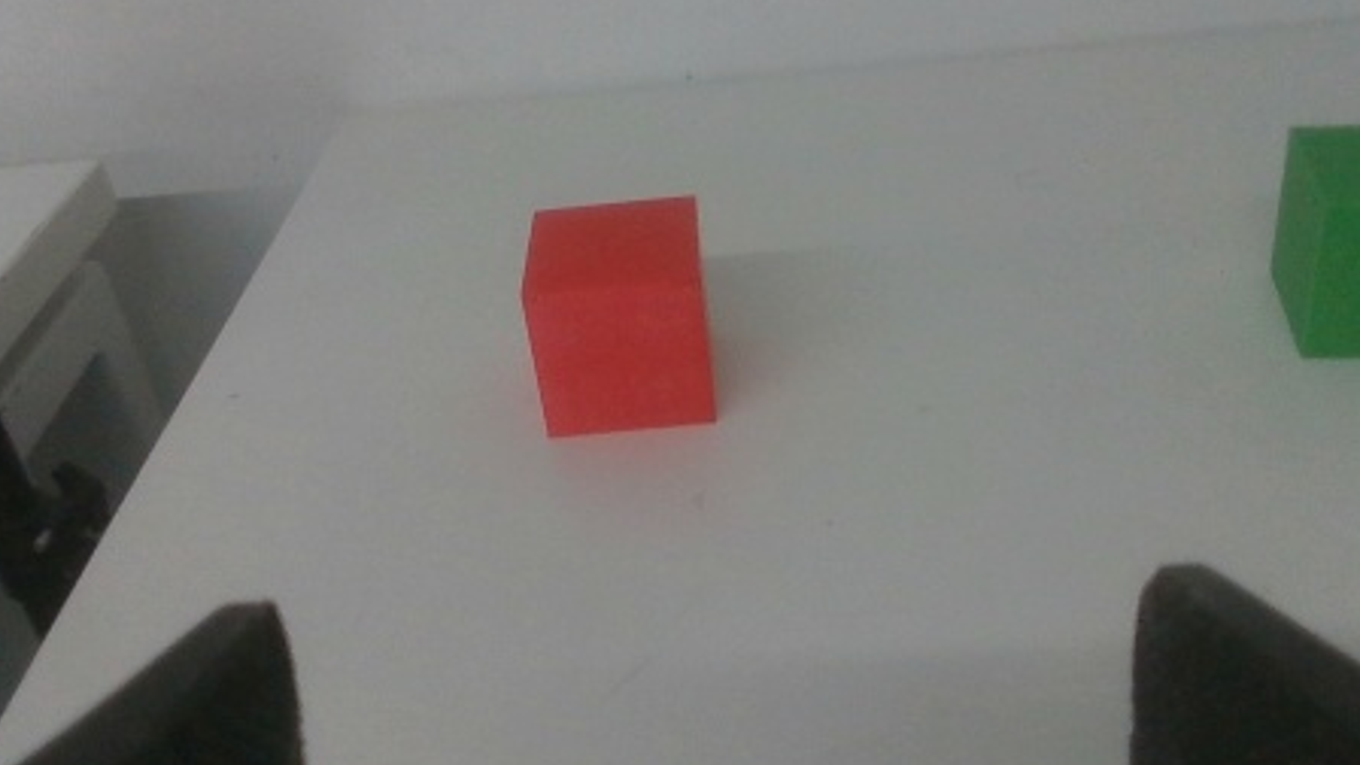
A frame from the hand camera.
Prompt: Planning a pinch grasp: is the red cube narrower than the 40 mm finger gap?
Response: no

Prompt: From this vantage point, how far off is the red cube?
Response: 397 mm

